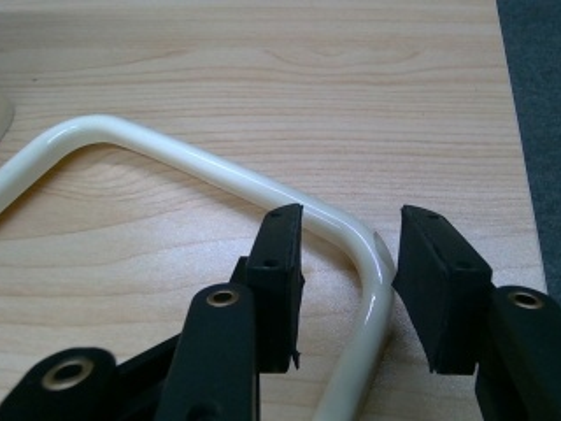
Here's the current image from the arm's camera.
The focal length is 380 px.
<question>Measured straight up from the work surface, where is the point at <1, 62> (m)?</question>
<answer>0.000m</answer>
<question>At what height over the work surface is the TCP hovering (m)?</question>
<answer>0.024m</answer>
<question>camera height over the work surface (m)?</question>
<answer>0.124m</answer>
